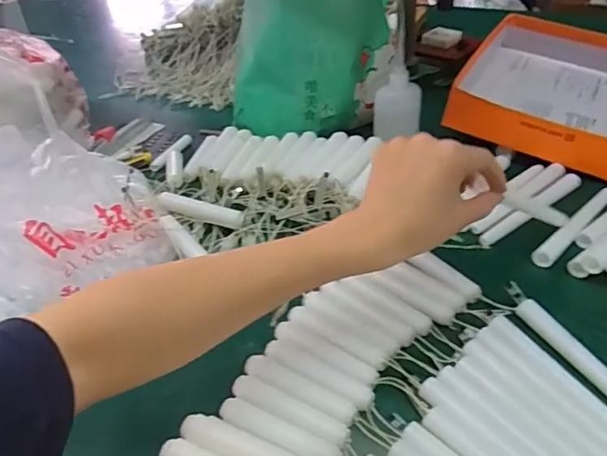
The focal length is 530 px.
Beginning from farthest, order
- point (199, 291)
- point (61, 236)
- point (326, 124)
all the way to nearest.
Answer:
point (326, 124), point (61, 236), point (199, 291)

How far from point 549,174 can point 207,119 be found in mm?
490

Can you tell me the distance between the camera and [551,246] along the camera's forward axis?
0.495 metres

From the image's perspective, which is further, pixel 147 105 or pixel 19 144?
pixel 147 105

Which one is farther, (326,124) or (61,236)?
(326,124)

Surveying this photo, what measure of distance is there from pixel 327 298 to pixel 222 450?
16.2 cm

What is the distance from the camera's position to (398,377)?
15.61 inches

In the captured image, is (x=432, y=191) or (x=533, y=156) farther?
(x=533, y=156)

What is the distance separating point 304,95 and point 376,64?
0.101 metres

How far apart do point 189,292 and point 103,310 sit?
5.0 cm

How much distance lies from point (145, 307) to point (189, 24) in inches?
30.35

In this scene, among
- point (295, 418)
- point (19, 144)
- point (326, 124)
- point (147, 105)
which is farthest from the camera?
point (147, 105)

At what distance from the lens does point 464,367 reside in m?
0.390

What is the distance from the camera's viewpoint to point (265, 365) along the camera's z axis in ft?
1.324

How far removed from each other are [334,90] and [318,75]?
2.8 cm

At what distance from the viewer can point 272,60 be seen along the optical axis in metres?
0.647

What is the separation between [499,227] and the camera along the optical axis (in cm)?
52.8

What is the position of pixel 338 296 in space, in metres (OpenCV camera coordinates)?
(0.030, 0.059, 0.454)

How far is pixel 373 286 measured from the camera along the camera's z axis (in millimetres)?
459

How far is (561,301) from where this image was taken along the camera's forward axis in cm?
46.2

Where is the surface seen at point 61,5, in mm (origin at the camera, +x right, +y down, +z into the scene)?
(-701, -642, 1547)

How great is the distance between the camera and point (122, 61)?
1027mm

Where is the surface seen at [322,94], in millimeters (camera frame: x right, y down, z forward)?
(24, -163, 654)
